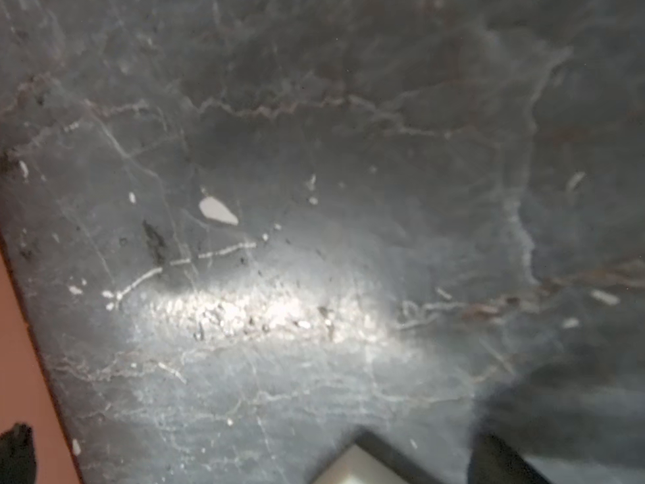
The 3D distance between the point at column 375, row 361 and the point at column 232, row 423 comes to 4.6 cm.
In camera coordinates, the point at column 65, row 247 has a depth of 10.9 cm.
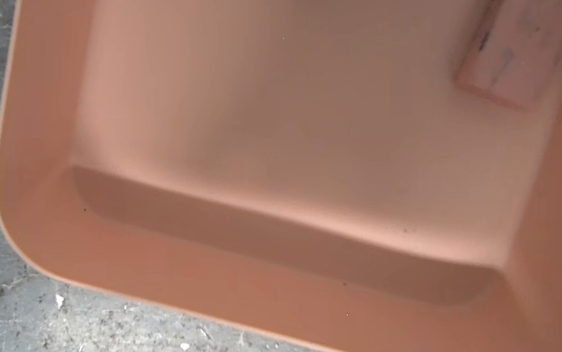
The 3D distance between the point at column 41, row 135 and the point at column 318, row 104 comes to 9.9 cm.
In camera coordinates, the point at column 104, row 200 has a depth of 15.9 cm.
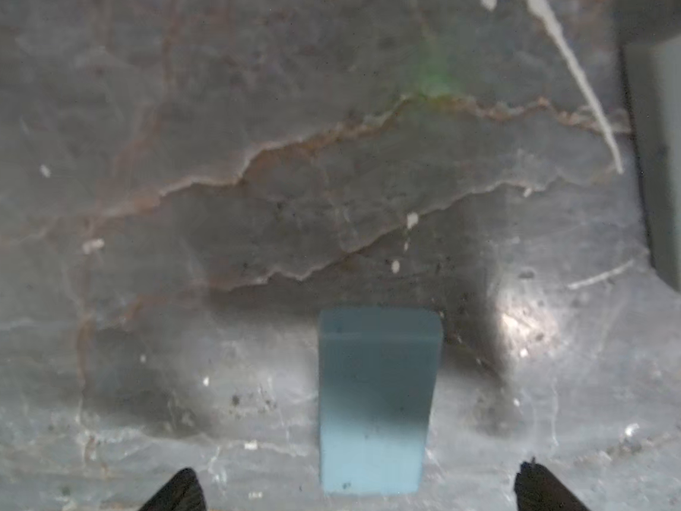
The 3D distance between the point at column 271, row 374 and the point at column 190, row 242 comes to 3.4 cm.
In camera coordinates, the point at column 116, row 213 has a depth of 7.8 cm.
